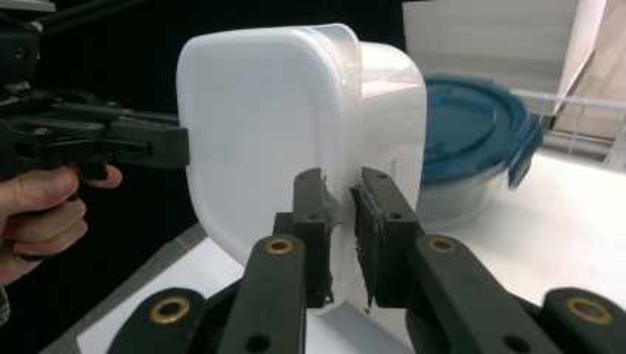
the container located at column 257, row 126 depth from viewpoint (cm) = 16
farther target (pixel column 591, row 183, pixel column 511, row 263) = pixel column 591, row 183
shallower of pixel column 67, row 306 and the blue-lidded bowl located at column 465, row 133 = blue-lidded bowl located at column 465, row 133
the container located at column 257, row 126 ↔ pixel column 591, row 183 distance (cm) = 26
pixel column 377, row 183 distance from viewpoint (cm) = 9
